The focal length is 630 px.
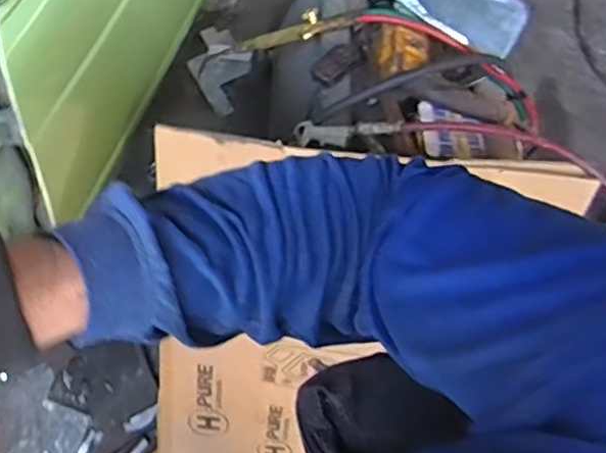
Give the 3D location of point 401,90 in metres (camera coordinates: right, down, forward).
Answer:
(0.159, -0.237, 1.101)

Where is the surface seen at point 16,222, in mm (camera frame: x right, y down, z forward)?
(-407, -2, 850)

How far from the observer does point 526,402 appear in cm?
28.3

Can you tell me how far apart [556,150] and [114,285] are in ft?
2.65

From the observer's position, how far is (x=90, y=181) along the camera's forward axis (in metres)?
1.05

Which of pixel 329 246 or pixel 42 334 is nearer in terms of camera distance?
pixel 42 334

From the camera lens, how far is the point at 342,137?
1066mm

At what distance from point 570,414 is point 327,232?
142 millimetres

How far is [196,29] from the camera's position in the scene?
6.339ft

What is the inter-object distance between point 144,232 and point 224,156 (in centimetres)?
63.3

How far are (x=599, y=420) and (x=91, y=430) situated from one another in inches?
56.22

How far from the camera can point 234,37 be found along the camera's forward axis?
2036 mm

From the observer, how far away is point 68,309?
0.28m

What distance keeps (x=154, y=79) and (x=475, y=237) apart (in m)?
1.07

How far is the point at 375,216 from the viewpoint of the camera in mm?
370

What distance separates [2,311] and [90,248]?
50 millimetres

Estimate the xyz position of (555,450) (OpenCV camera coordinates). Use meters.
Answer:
(0.082, 0.073, 0.256)

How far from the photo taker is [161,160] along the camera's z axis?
931 millimetres

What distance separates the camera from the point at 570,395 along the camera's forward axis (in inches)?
10.26

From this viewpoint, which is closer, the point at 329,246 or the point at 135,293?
the point at 135,293
